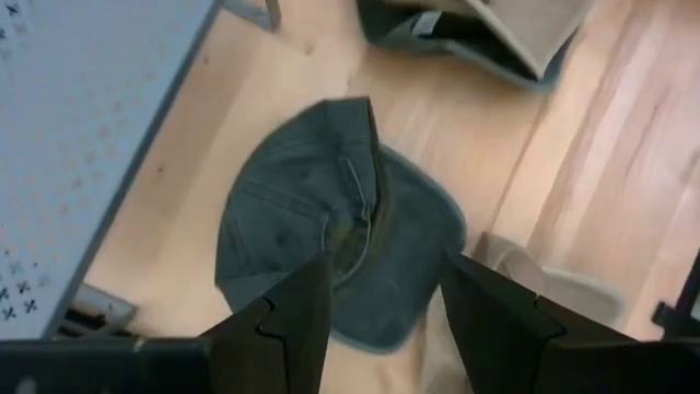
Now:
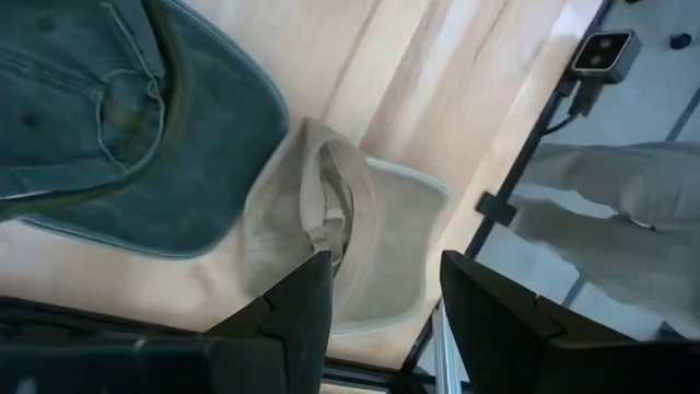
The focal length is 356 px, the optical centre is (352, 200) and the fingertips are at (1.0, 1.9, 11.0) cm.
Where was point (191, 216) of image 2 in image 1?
[385, 317]
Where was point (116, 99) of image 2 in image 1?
[340, 221]
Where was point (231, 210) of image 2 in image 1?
[413, 313]
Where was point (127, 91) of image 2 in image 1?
[347, 215]
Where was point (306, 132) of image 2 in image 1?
[487, 245]
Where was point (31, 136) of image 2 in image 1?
[279, 249]
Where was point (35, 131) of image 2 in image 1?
[282, 246]
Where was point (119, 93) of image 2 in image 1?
[342, 217]
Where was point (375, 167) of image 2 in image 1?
[549, 275]
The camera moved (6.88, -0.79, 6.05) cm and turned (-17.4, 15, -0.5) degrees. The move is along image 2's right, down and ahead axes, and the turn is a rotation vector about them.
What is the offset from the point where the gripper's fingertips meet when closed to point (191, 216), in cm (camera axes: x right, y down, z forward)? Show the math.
Match in image 1: (385, 317)
Lens distortion: small
Corrected for the turn = (385, 317) rotated by (17.4, -15, 0.5) degrees = (291, 205)
Parallax in x = 291 - 191 = 100 px
Pixels from centre = 291 - 352 = -61 px
Depth = (focal length * move right - pixels from centre * move ahead) / parallax = (356 * 6.88 - (-61) * 6.05) / 100 = (2449.28 - (-369.05)) / 100 = 2818.33 / 100 = 28.2 cm
Right of the camera = (x - centre x) * depth / focal length = (191 - 352) * 28.2 / 356 = -12.8 cm
Down from the camera = (y - centre y) * depth / focal length = (216 - 200) * 28.2 / 356 = 1.3 cm
Offset = (right, down, depth) - fingertips = (-12.8, 1.3, 28.2) - (1.0, 1.9, 11.0) = (-13.8, -0.6, 17.2) cm
Would the fingertips close on that exact spot? no
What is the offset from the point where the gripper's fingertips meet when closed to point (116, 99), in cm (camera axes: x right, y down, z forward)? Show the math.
Match in image 1: (340, 221)
Lens distortion: small
Corrected for the turn = (340, 221) rotated by (17.4, -15, 0.5) degrees = (241, 108)
Parallax in x = 241 - 116 = 125 px
Pixels from centre = 241 - 352 = -111 px
Depth = (focal length * move right - pixels from centre * move ahead) / parallax = (356 * 6.88 - (-111) * 6.05) / 125 = (2449.28 - (-671.55)) / 125 = 3120.83 / 125 = 25.0 cm
Right of the camera ≈ -16.8 cm
Down from the camera ≈ -7.2 cm
Offset = (right, down, depth) - fingertips = (-16.8, -7.2, 25.0) - (1.0, 1.9, 11.0) = (-17.8, -9.1, 14.0) cm
Would the fingertips close on that exact spot? no
